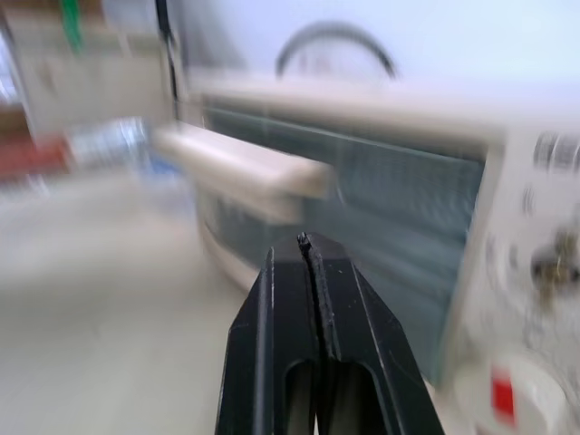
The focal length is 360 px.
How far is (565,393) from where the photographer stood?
5.52 inches

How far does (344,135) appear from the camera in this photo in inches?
8.27

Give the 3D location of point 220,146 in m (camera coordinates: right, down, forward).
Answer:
(-0.047, -0.051, 0.259)

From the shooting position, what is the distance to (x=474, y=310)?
0.172m

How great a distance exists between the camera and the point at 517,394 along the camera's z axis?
15.6cm

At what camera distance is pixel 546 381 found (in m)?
0.146

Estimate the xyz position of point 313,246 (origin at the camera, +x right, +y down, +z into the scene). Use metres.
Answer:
(0.006, 0.007, 0.083)

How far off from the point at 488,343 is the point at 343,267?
13.4cm

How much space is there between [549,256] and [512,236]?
0.050 feet

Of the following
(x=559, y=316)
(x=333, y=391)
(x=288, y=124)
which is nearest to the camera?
(x=333, y=391)

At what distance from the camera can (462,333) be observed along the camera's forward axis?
180mm

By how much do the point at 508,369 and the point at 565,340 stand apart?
2.9 cm

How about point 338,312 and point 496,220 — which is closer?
point 338,312

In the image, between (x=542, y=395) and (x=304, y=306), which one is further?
(x=542, y=395)

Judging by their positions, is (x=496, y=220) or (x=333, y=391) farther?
(x=496, y=220)

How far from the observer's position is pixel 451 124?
161 millimetres

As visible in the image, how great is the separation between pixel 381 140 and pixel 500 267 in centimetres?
8.6

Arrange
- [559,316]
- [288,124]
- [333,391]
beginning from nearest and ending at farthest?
[333,391], [559,316], [288,124]

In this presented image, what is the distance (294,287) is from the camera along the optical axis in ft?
0.226

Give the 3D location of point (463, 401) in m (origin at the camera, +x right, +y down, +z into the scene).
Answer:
(0.092, 0.095, 0.182)

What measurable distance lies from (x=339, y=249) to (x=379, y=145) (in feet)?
0.436

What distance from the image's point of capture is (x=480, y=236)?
6.45 inches
